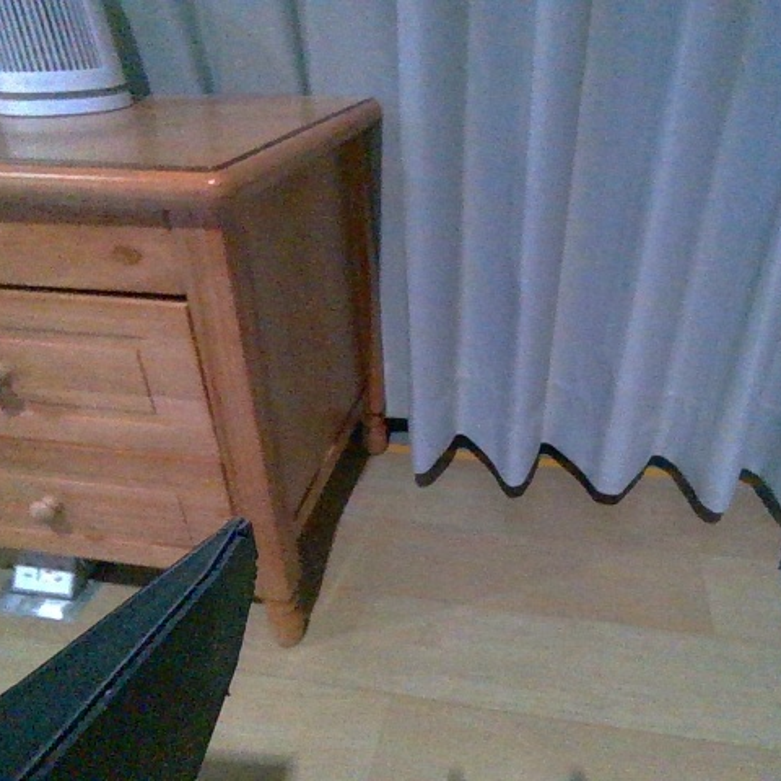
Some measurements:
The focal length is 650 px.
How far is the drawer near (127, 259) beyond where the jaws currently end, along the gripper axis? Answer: About 34.6cm.
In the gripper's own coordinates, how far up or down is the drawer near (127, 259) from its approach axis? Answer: It's 6.7cm down.
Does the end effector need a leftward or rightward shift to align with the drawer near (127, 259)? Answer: That's left.
